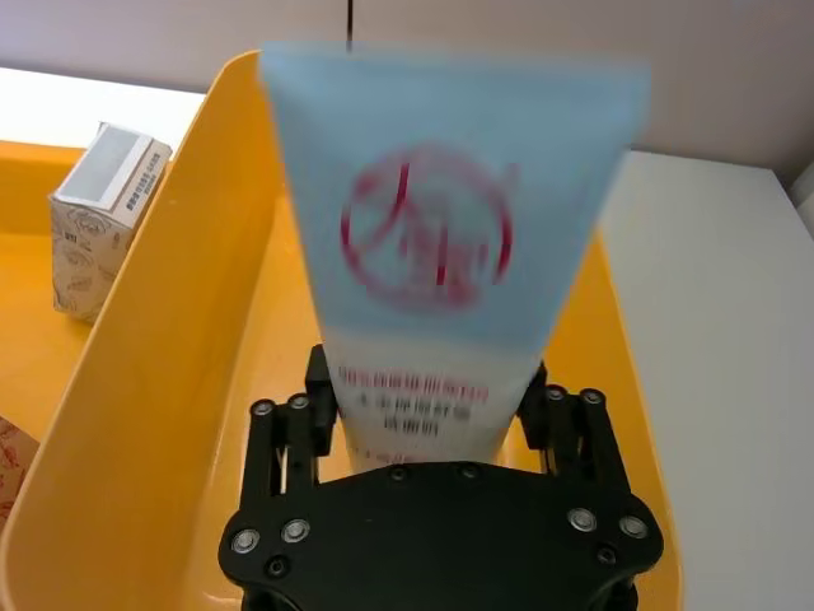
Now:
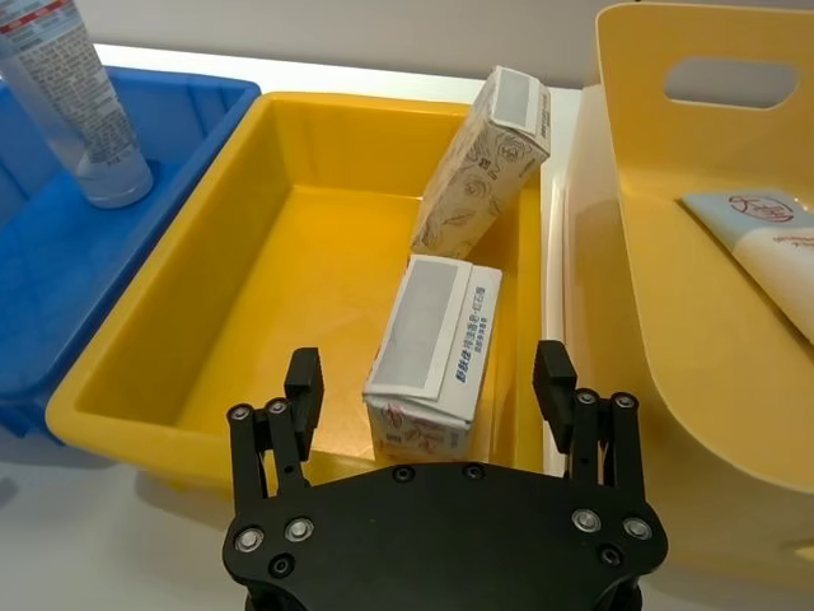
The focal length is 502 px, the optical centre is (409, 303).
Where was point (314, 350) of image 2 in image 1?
out of view
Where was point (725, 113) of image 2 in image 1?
hidden
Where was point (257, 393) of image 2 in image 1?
out of view
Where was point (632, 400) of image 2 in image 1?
on the gripper
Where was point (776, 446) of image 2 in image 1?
hidden
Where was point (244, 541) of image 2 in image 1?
on the gripper
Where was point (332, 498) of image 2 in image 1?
on the gripper
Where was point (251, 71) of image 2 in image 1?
out of view
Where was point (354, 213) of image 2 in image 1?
[12, 262]
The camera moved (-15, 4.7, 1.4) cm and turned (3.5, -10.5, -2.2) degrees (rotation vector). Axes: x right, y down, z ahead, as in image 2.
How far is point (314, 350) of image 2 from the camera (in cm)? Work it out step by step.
Same point in image 1: out of view, so can't triangulate
Depth ≈ 17.6 cm
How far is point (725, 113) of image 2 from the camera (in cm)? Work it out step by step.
Same point in image 1: hidden, so can't triangulate
Depth ≈ 33.3 cm
